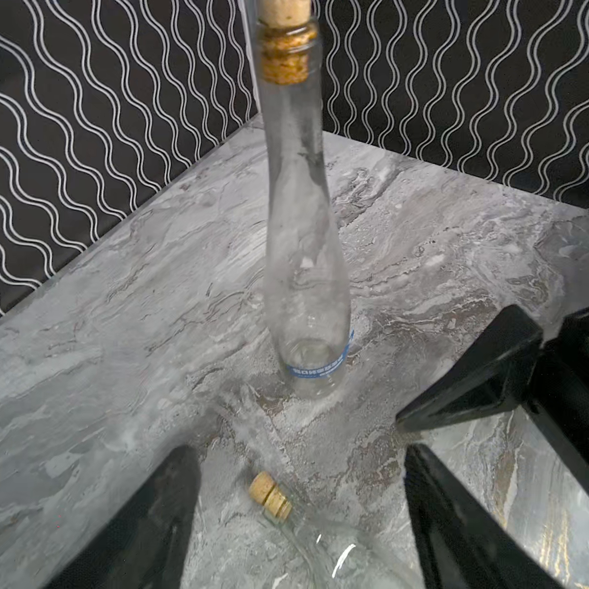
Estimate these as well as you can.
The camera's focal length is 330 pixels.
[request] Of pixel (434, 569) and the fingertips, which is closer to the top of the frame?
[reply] The fingertips.
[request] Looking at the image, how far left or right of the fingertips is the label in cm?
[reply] Right: 0.2cm.
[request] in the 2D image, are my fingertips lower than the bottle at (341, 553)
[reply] No.
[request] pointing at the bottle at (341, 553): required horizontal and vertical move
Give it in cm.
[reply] Right: 3.3cm, then down: 24.3cm.
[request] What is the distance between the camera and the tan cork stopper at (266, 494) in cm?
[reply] 29.4cm.
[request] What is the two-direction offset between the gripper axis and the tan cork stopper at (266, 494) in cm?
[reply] Left: 3.3cm, then down: 20.5cm.
